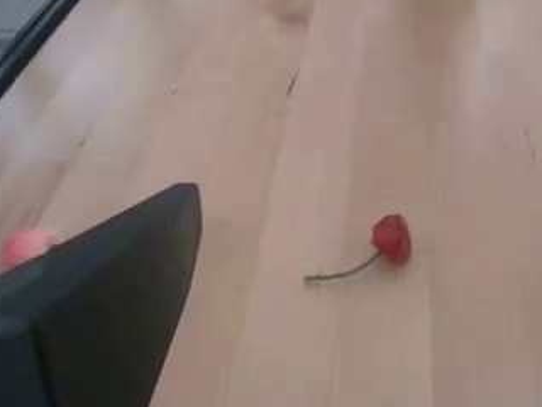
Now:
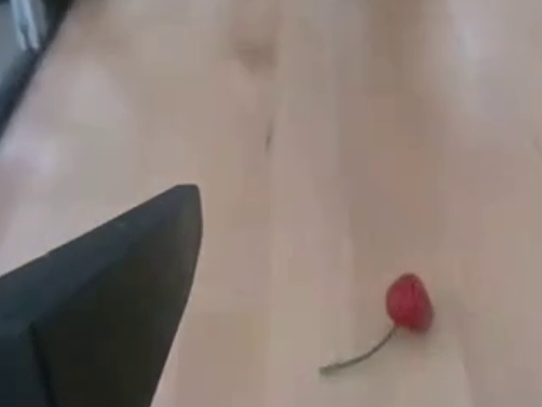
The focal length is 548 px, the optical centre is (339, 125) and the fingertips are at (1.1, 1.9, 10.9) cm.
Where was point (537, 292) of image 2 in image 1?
[504, 250]
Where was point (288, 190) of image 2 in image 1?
[301, 133]
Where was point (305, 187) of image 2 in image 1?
[316, 133]
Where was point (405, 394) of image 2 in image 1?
[375, 309]
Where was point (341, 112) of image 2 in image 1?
[360, 79]
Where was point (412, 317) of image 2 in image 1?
[394, 250]
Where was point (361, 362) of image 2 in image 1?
[342, 278]
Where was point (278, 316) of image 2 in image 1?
[275, 230]
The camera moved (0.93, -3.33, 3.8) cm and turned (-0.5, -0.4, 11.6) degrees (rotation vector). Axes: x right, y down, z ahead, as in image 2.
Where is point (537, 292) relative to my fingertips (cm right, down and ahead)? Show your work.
Match in image 1: (504, 250)
Lens distortion: small
Without the rotation = (504, 250) rotated by (0.5, 0.4, -11.6) degrees = (529, 209)
Disparity in y = 209 - 292 = -83 px
Pixels from centre = 209 - 125 = 84 px
Depth = (focal length * move down - pixels from centre * move ahead) / disparity = (548 * (-3.33) - 84 * 3.8) / (-83) = (-1824.84 - 319.2) / (-83) = -2144.04 / (-83) = 25.8 cm
Right of the camera = (x - centre x) * depth / focal length = (537 - 339) * 25.8 / 548 = 9.3 cm
Down from the camera = (y - centre y) * depth / focal length = (292 - 125) * 25.8 / 548 = 7.9 cm
From the fingertips = (right, down, depth) - fingertips = (9.3, 7.9, 25.8) - (1.1, 1.9, 10.9) = (8.2, 6.0, 14.9) cm
Would the fingertips close on that exact spot? no
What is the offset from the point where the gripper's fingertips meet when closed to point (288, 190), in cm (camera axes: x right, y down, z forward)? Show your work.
Match in image 1: (301, 133)
Lens distortion: small
Without the rotation = (301, 133) rotated by (0.5, 0.4, -11.6) degrees = (307, 135)
Disparity in y = 135 - 190 = -55 px
Pixels from centre = 135 - 125 = 10 px
Depth = (focal length * move down - pixels from centre * move ahead) / disparity = (548 * (-3.33) - 10 * 3.8) / (-55) = (-1824.84 - 38) / (-55) = -1862.84 / (-55) = 33.9 cm
Right of the camera = (x - centre x) * depth / focal length = (288 - 339) * 33.9 / 548 = -3.2 cm
Down from the camera = (y - centre y) * depth / focal length = (190 - 125) * 33.9 / 548 = 4.0 cm
From the fingertips = (right, down, depth) - fingertips = (-3.2, 4.0, 33.9) - (1.1, 1.9, 10.9) = (-4.3, 2.1, 23.0) cm
Would the fingertips close on that exact spot? no
